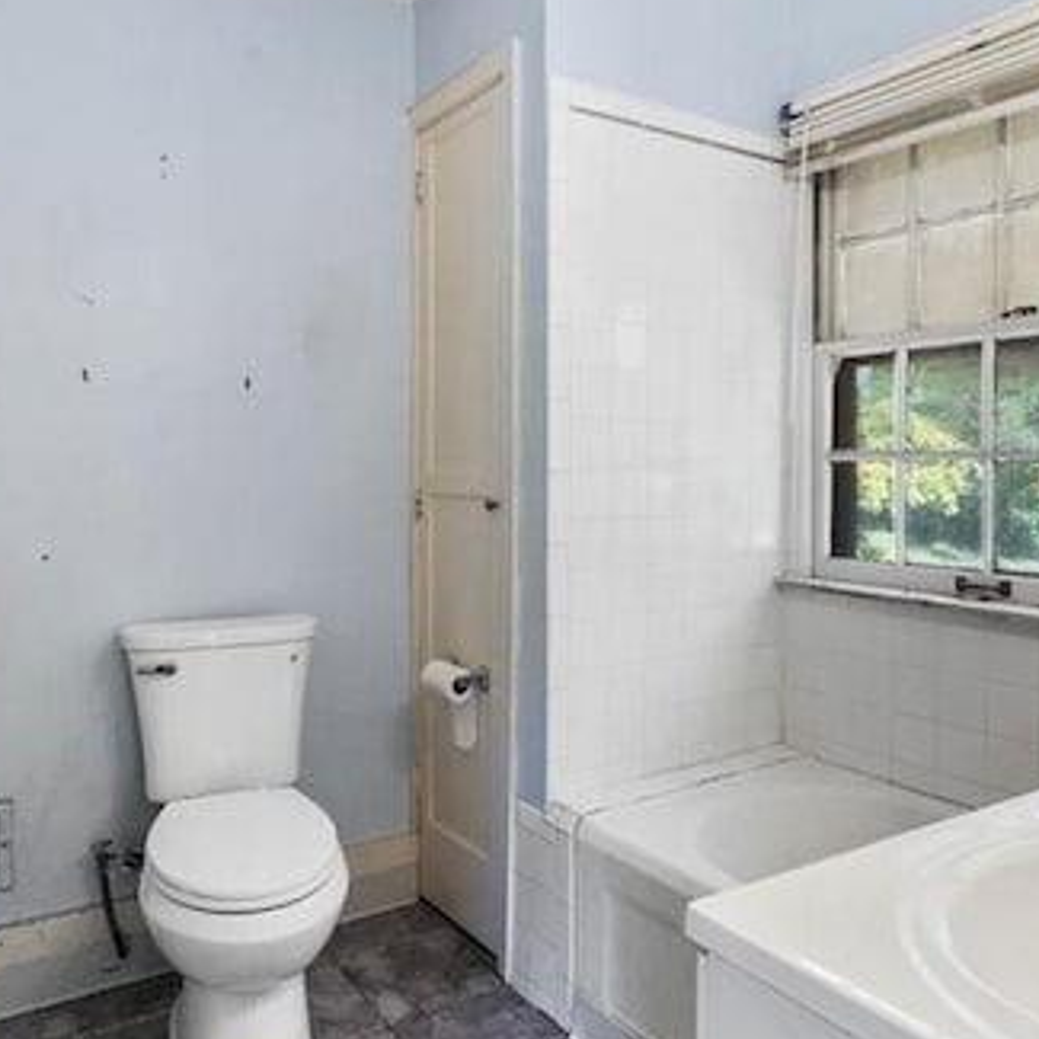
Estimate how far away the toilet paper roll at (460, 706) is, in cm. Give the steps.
Endpoints: (430, 659), (475, 746)
Actual span: about 23.5 cm
Span in the image = sqrt((475 - 430)^2 + (746 - 659)^2) = 98 px
Focal length: about 990 px
Depth = focal length * actual span / span in the image = 990 * 23.5 / 98 = 237.4 cm
